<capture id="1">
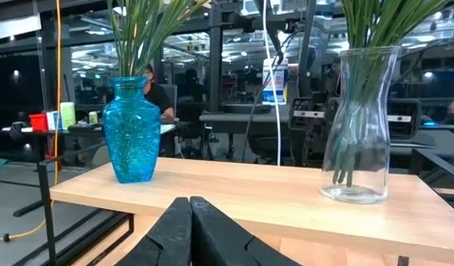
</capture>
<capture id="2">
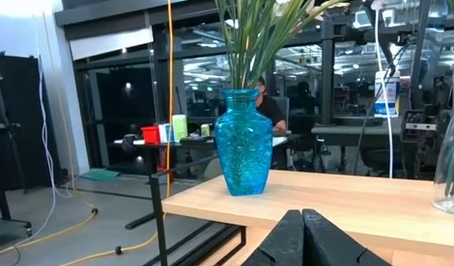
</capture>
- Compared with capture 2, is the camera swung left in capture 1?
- No.
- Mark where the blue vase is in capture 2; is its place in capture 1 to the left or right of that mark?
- Left.
